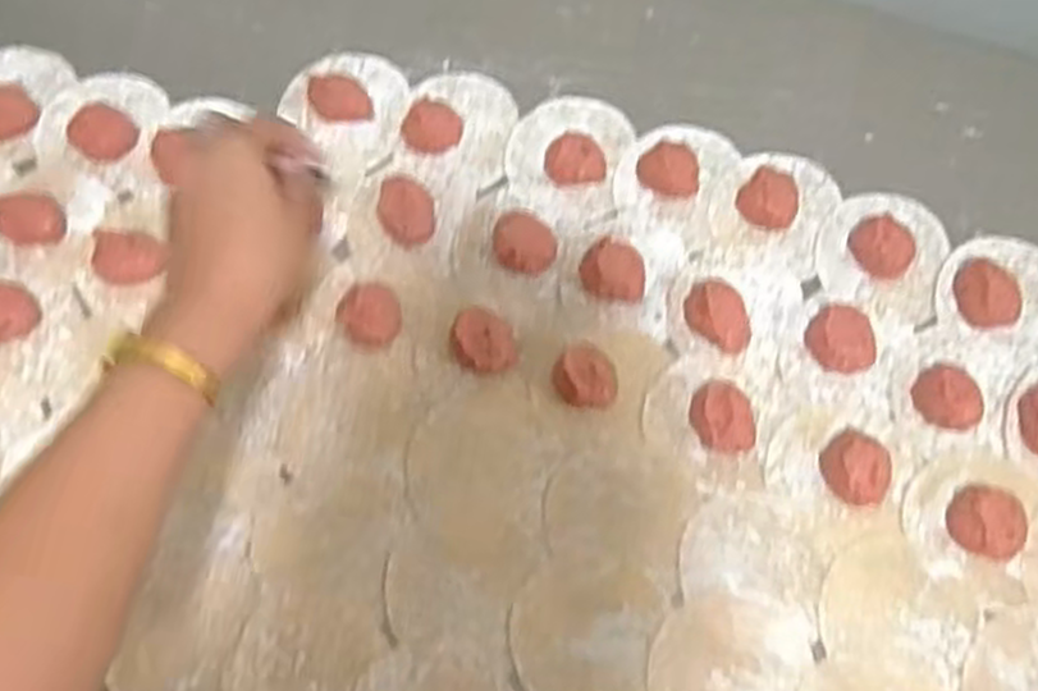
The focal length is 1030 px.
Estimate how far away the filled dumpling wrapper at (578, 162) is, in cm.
61.7
